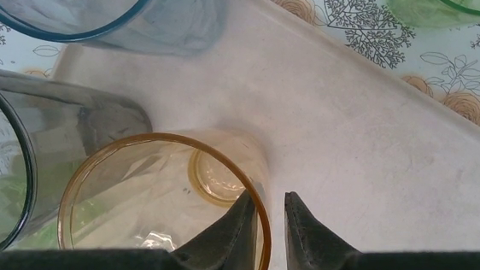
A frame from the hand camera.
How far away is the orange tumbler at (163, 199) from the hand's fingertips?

7.4 cm

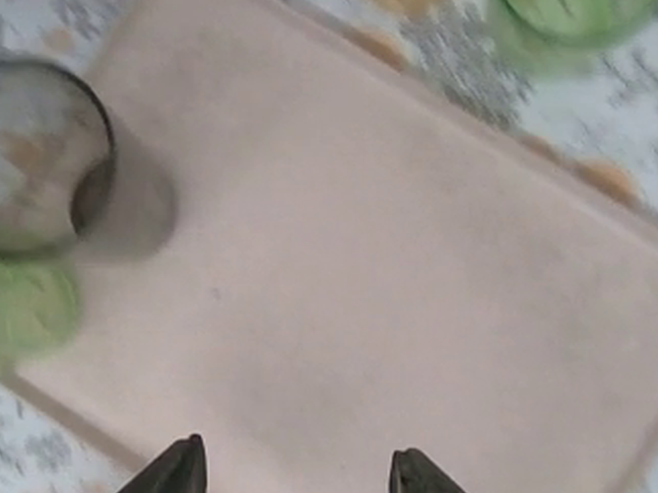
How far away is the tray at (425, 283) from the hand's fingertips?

31.0 cm

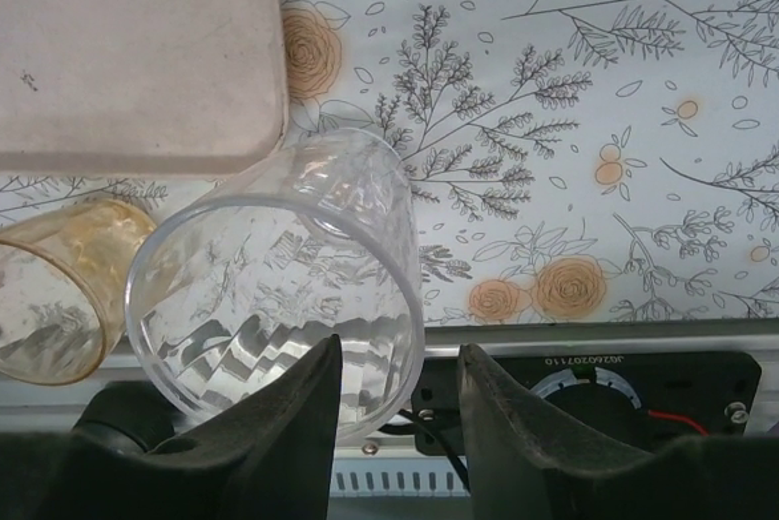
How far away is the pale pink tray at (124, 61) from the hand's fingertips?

19.9 cm

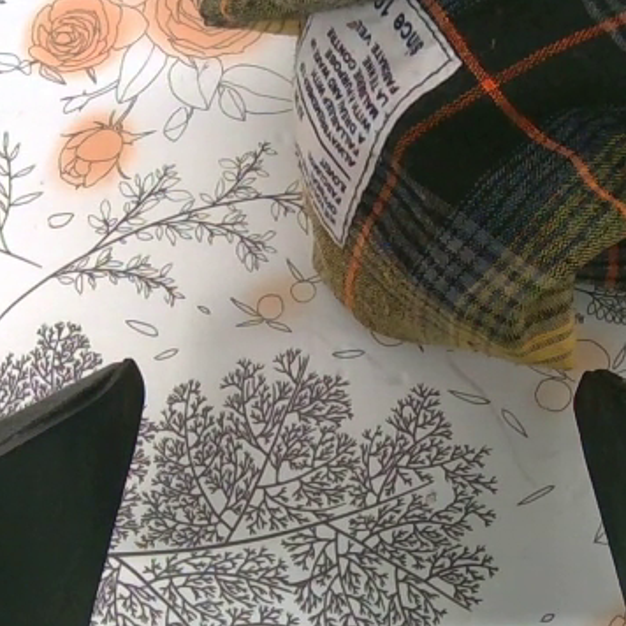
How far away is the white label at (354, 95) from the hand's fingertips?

6.0 cm

